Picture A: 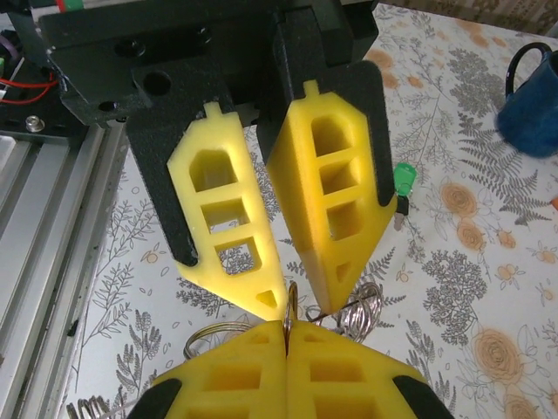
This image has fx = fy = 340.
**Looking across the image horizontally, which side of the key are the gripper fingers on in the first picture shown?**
left

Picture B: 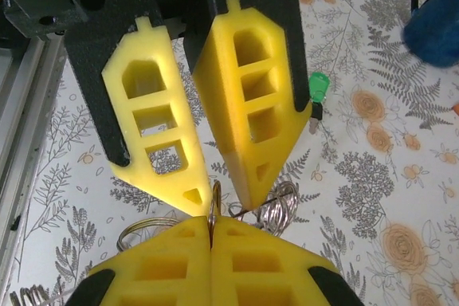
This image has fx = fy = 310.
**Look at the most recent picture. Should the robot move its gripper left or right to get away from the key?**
left

